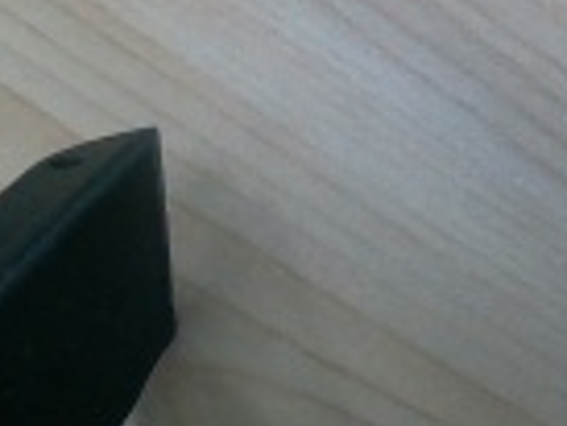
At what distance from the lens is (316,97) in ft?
0.382

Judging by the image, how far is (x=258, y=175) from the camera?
113mm

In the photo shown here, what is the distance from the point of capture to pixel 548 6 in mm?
117

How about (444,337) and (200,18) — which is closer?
(444,337)

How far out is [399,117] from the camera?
114mm

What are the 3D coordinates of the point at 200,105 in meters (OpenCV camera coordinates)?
(-0.010, -0.014, 0.119)

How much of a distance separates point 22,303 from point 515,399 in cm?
5.4

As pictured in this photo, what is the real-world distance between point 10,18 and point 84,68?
0.014 metres

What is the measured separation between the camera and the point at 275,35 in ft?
0.398

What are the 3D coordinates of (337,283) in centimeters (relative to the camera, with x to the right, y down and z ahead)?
(0.7, 0.8, 10.6)

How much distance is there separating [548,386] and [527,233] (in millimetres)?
18

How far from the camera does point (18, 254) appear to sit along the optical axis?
7.0 cm

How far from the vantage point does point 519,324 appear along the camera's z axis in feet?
0.330

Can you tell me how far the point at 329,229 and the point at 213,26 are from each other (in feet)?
0.112

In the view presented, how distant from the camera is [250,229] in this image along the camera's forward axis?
0.363ft

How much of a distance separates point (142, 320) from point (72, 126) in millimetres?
40

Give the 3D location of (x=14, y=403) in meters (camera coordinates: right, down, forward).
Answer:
(-0.019, 0.013, 0.069)

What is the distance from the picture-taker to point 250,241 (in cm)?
11.0
